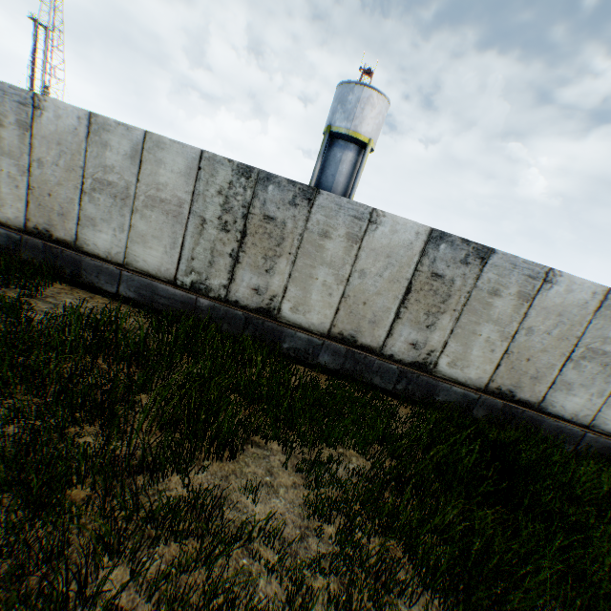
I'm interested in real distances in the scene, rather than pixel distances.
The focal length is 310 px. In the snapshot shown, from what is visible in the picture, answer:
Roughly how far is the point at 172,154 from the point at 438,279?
19.9 ft

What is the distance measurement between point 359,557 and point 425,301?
15.3 ft

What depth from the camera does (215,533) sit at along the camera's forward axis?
308 cm

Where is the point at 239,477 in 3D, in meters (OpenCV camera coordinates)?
(-0.82, 2.13, 3.77)

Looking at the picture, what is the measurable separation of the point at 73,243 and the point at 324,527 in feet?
25.0

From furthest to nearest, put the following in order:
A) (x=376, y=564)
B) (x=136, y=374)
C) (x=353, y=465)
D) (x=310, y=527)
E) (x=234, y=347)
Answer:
(x=234, y=347) > (x=136, y=374) > (x=353, y=465) > (x=310, y=527) > (x=376, y=564)

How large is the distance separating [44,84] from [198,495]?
10768 cm

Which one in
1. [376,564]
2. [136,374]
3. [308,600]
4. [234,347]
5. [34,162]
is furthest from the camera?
[34,162]

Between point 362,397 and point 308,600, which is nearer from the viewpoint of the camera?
point 308,600

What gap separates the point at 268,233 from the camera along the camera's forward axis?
647 cm

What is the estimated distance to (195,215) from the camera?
21.4 feet

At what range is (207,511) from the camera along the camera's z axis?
10.7ft

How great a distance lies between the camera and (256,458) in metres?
4.14

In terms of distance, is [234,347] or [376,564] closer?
[376,564]

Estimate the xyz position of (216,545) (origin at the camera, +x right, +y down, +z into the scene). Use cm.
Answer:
(-74, 199, 253)

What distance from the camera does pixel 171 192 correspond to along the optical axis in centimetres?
647

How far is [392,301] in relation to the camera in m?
6.55

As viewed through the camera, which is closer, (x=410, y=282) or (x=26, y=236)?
(x=410, y=282)

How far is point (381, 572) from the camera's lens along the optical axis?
9.86 ft

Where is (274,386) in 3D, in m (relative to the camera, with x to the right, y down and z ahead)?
(-0.54, 1.40, 5.31)

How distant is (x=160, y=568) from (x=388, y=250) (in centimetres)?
581

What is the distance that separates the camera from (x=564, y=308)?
6.23 meters

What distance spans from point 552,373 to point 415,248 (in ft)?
13.3
